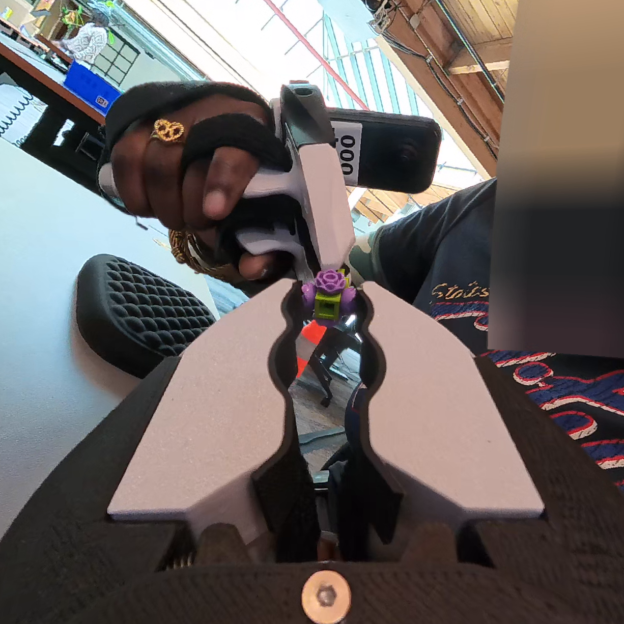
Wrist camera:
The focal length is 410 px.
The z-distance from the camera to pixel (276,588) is 50 mm.
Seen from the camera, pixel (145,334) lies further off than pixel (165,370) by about 192 mm.
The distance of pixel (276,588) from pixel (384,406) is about 38 mm.
